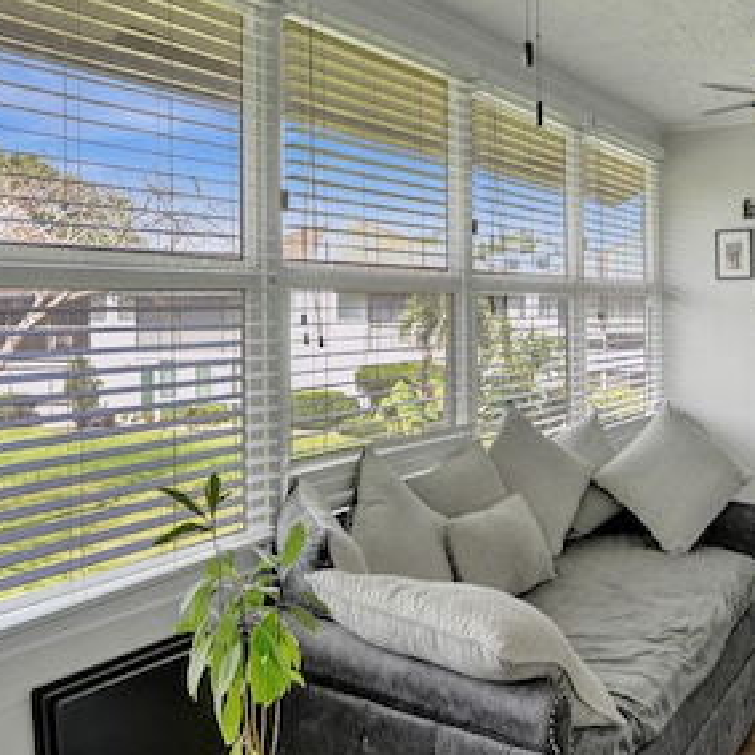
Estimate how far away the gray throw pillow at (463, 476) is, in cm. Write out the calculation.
Opposite edges: (419, 499), (491, 461)
Physical size ≈ 29.3 cm
Size in the image = sqrt((491 - 419)^2 + (499 - 461)^2) = 81 px
Focal length ≈ 890 px
Distance from the camera = focal length * physical size / size in the image = 890 * 29.3 / 81 = 321.9 cm
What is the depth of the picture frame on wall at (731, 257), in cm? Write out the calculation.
Opposite edges: (734, 228), (734, 281)
Physical size ≈ 31.6 cm
Size in the image = 281 - 228 = 53 px
Distance from the camera = focal length * physical size / size in the image = 890 * 31.6 / 53 = 530.6 cm
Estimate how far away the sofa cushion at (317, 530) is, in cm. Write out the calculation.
Opposite edges: (292, 479), (364, 573)
Physical size ≈ 32.1 cm
Size in the image = sqrt((364 - 292)^2 + (573 - 479)^2) = 118 px
Distance from the camera = focal length * physical size / size in the image = 890 * 32.1 / 118 = 242.1 cm
